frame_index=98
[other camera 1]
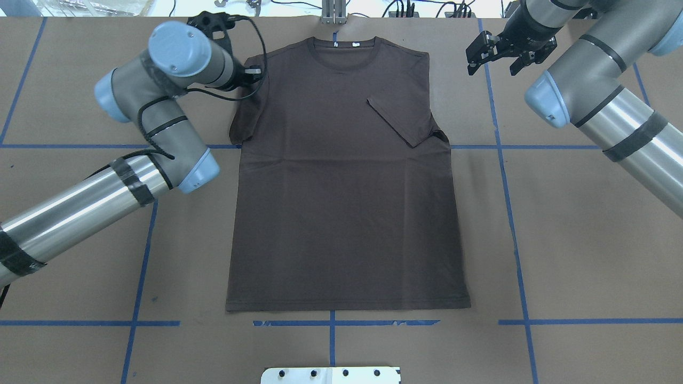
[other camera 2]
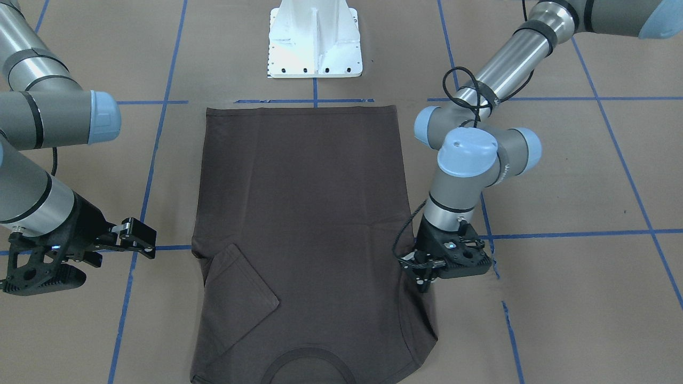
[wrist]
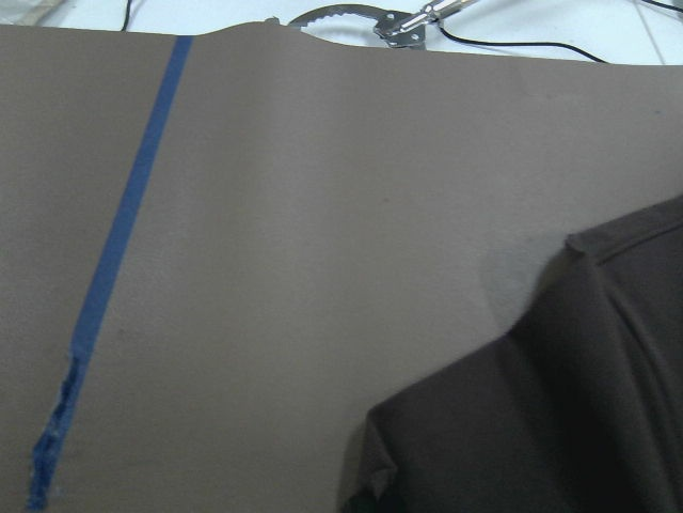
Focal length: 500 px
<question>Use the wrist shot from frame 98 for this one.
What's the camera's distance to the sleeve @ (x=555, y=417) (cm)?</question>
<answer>20.3</answer>
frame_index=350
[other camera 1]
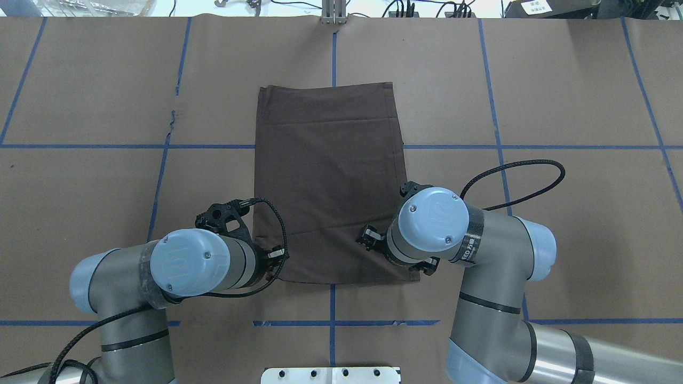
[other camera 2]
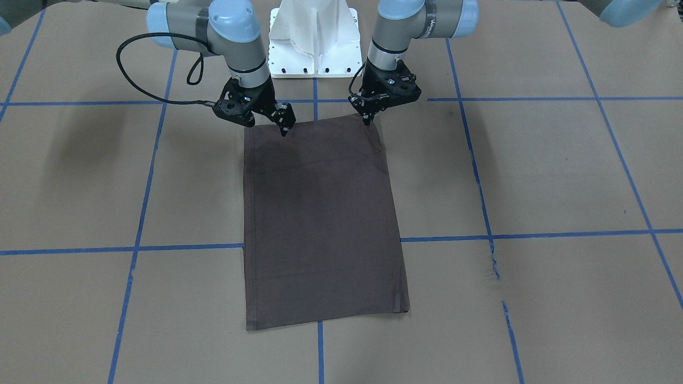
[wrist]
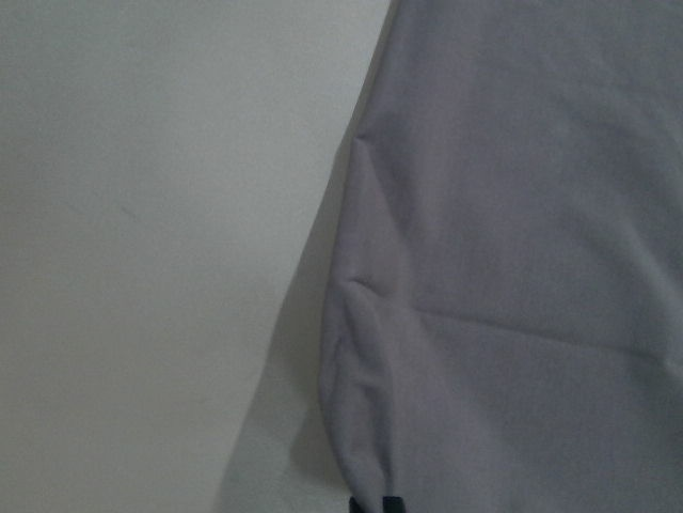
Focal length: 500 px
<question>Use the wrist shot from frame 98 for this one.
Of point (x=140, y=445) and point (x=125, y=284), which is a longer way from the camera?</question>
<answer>point (x=125, y=284)</answer>
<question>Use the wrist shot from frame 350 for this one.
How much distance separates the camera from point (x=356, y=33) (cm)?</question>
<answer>21.8</answer>
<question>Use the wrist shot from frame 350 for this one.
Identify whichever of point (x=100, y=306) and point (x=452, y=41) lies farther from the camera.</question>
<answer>point (x=452, y=41)</answer>
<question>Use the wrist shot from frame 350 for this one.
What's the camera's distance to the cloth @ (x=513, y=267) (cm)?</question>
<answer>22.0</answer>
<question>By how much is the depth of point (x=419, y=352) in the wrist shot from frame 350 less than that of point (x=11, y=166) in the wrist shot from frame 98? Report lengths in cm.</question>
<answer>4.2</answer>
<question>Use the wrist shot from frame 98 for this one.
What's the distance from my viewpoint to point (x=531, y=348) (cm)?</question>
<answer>21.7</answer>
